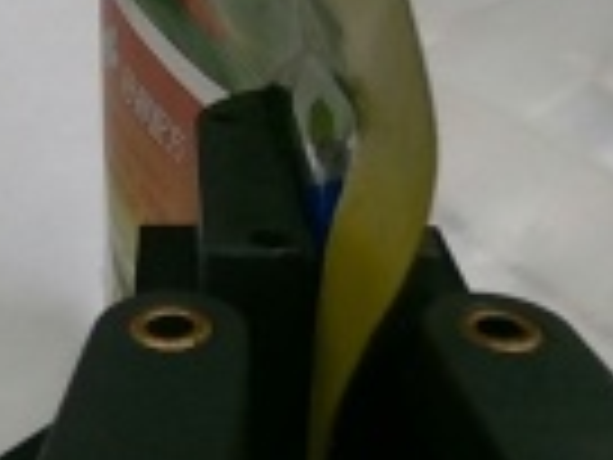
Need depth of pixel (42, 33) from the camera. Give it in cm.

36.0 centimeters

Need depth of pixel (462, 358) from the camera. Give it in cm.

7.2 centimeters

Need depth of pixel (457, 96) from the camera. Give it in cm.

29.7 centimeters

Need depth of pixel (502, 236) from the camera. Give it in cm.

31.1 centimeters

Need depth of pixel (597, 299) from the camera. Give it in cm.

29.7 centimeters

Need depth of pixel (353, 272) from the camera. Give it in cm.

8.3 centimeters

